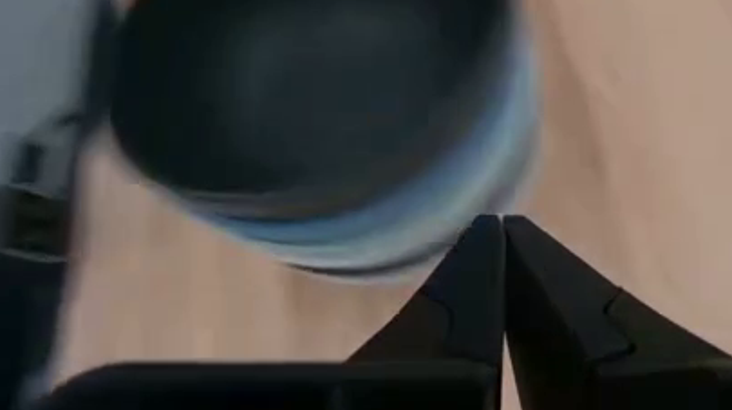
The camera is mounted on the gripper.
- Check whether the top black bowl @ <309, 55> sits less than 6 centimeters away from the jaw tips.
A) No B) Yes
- A
